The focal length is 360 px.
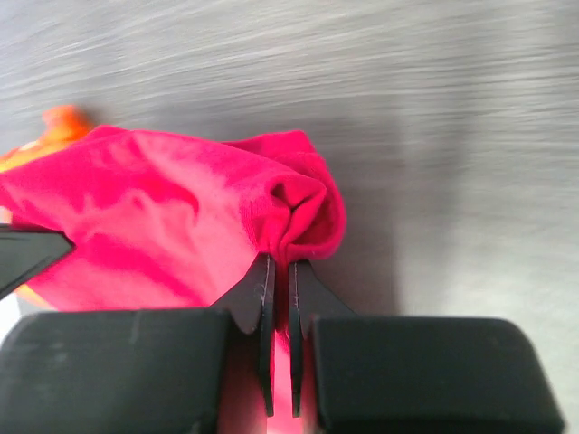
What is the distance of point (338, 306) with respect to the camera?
0.284ft

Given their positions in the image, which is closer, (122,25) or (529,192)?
(529,192)

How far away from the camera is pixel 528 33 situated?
0.137m

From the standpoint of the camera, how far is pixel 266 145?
0.551 ft

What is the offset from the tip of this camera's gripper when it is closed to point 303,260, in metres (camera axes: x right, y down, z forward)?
(0.007, -0.002, -0.024)

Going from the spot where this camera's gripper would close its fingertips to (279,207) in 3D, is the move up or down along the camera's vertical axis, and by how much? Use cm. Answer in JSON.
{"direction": "up", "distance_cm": 2.1}

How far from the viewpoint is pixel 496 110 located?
0.149 m

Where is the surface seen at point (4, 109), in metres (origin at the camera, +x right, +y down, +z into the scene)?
(-0.365, -0.136, 0.447)

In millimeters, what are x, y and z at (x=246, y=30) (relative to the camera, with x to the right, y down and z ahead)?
(-27, -112, 211)

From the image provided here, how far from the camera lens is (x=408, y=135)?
17.2 cm

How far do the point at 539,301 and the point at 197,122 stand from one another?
9.00 inches

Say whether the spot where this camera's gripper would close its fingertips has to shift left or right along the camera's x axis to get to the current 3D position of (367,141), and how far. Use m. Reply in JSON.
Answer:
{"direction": "right", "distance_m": 0.043}

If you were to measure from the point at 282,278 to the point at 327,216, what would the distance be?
0.030 m

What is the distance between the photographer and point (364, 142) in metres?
0.186

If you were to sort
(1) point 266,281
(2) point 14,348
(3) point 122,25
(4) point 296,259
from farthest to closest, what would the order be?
(3) point 122,25, (4) point 296,259, (1) point 266,281, (2) point 14,348

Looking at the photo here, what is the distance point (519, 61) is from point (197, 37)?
0.621 feet

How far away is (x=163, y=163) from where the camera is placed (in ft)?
0.570

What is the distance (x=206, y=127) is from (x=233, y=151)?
103 millimetres

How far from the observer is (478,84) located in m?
0.151

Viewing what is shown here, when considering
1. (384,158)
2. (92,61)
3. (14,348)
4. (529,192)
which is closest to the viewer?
(14,348)

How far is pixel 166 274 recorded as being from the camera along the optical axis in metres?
0.185

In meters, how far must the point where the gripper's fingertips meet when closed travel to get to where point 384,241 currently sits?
0.069

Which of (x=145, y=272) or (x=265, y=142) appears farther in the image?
(x=145, y=272)

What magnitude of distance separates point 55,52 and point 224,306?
382mm

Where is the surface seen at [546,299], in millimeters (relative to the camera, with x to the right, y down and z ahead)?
(113, 37, 155)
